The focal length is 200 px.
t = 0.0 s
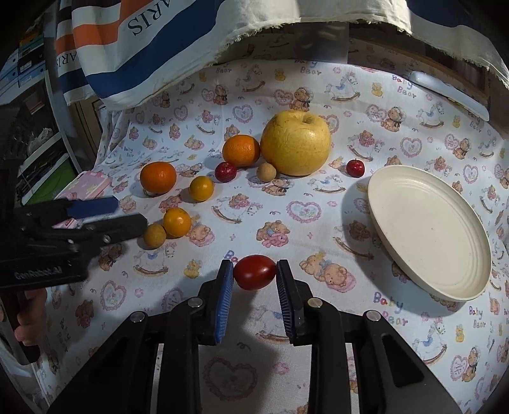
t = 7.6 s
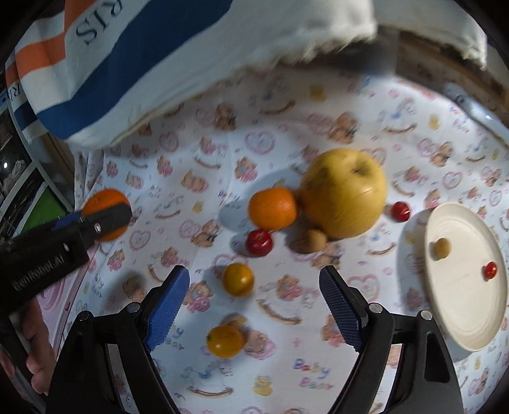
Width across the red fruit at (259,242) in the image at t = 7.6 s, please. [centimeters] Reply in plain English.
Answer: About 2.7 cm, judging by the image.
